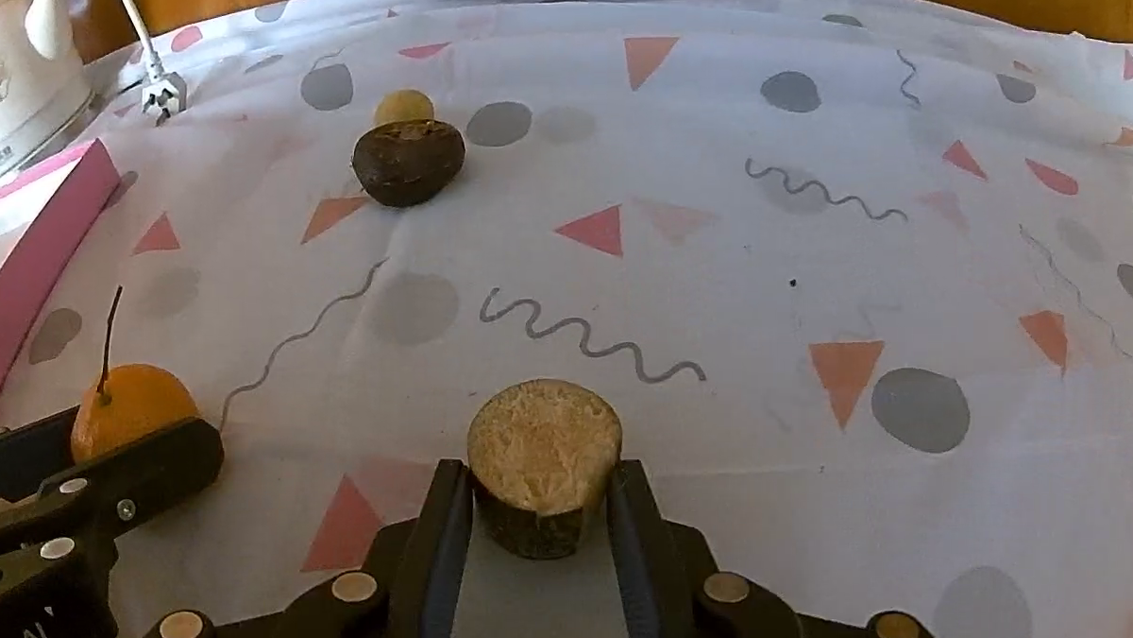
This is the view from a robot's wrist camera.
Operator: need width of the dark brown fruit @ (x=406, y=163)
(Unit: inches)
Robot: 1.7
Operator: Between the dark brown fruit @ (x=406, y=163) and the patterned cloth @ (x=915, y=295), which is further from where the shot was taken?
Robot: dark brown fruit
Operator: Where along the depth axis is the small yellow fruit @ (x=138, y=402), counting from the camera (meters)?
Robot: 0.125
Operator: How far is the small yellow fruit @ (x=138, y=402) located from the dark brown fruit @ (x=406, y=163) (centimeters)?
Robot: 12.7
